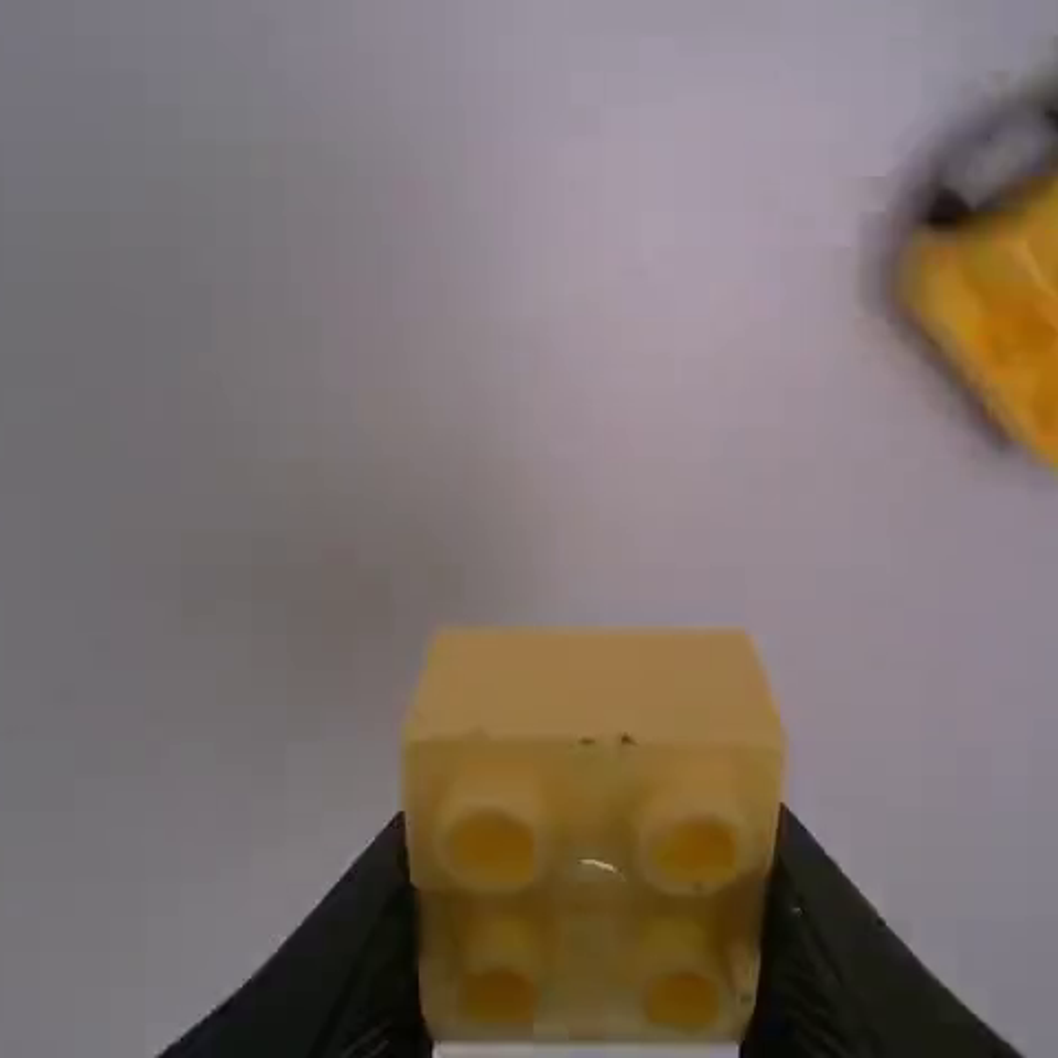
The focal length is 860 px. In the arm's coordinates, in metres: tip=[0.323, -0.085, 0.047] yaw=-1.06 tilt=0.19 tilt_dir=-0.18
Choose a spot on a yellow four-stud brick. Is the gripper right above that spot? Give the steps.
Yellow four-stud brick: at (596, 691)
Going straight down, the gripper lands at: (592, 849)
Error right in the picture ≈ -0.001 m
Error up in the picture ≈ 0.022 m
Picture right, in the arm's axes = (cos(yaw), sin(yaw)) = (cos(-1.06), sin(-1.06)) = (0.489, -0.872)
Picture up, in the arm's axes = (-sin(yaw), cos(yaw)) = (0.872, 0.489)
Move = error right * picture right + error up * picture up = -0.001 * (0.489, -0.872) + 0.022 * (0.872, 0.489) = (0.019, 0.012) m
New position = tip + move = (0.323, -0.085) + (0.019, 0.012) = (0.342, -0.073) m
Length of the move = sqrt(0.019^2 + 0.012^2) = 0.022 m
Lined up (within 0.02 m)? 0.022 >= 0.02, so no
